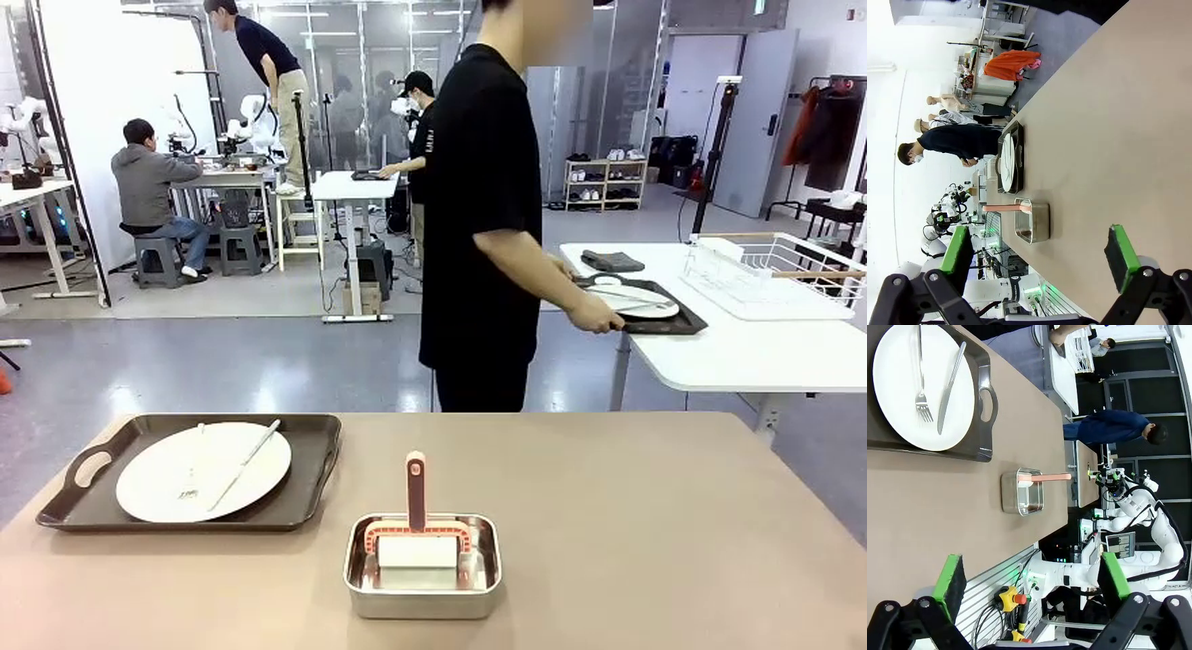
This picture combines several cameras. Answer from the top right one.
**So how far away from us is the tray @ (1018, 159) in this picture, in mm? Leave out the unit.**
948

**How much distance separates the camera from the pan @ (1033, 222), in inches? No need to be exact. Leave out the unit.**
25

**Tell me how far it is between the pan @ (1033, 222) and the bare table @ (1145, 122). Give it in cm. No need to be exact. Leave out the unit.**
41

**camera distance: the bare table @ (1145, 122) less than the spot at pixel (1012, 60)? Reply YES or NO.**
YES

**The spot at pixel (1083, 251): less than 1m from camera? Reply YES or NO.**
YES

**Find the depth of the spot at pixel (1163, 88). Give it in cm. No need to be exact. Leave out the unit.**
30

